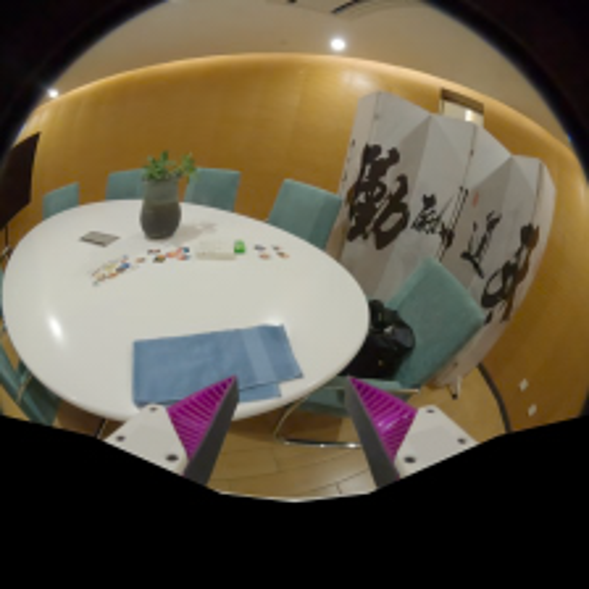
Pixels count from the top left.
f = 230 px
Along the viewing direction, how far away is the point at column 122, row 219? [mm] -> Close to 1036mm.
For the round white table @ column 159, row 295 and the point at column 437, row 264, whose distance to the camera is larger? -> The point at column 437, row 264 is the more distant one.
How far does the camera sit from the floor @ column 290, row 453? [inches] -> 38.9in.
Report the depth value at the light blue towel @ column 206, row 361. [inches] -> I'd estimate 18.0in.
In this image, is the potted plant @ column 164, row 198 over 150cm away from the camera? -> no
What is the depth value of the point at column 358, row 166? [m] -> Depth: 1.374m.
